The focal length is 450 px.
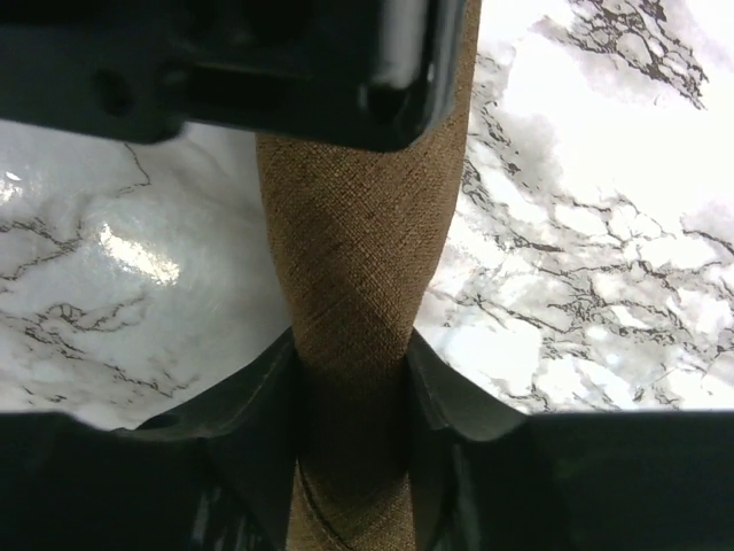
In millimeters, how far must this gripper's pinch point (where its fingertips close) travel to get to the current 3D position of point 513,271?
65

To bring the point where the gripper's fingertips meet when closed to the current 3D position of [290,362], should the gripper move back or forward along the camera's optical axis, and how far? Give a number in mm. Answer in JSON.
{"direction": "back", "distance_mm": 33}

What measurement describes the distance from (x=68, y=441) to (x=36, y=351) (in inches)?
4.99

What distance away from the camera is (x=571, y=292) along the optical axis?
0.568 ft

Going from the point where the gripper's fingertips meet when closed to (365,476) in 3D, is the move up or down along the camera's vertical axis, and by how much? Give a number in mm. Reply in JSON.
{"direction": "down", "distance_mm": 36}

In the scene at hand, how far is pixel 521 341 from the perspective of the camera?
6.85 inches

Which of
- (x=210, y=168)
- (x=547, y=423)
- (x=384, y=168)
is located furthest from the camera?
(x=210, y=168)

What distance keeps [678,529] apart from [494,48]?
145 millimetres

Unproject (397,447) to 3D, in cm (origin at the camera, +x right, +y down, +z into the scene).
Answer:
(0.8, 4.7, 12.6)

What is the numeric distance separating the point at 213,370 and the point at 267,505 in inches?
2.72

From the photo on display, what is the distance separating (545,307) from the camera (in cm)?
17.2

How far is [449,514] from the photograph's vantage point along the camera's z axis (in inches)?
2.56

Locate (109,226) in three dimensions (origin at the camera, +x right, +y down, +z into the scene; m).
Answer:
(-0.077, -0.015, 0.132)

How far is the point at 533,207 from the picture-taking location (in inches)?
6.29

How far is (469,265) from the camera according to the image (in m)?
0.16

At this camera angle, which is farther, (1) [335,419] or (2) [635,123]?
(2) [635,123]

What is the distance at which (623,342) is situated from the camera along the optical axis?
7.29 inches

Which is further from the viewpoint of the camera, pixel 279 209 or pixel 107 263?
pixel 107 263

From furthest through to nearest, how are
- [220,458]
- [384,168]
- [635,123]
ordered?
[635,123] > [384,168] > [220,458]

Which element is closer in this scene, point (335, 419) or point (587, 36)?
point (335, 419)

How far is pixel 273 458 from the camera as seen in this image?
0.316 feet

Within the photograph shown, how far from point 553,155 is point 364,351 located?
9.8 centimetres

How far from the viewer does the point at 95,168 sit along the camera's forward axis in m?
0.13

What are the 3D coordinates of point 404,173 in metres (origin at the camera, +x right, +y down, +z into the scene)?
(0.008, -0.025, 0.110)

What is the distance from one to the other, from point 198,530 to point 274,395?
0.121 feet

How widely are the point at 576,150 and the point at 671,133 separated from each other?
1.57 inches

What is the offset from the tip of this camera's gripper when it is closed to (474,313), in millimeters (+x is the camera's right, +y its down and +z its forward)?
(44, -6, 17)
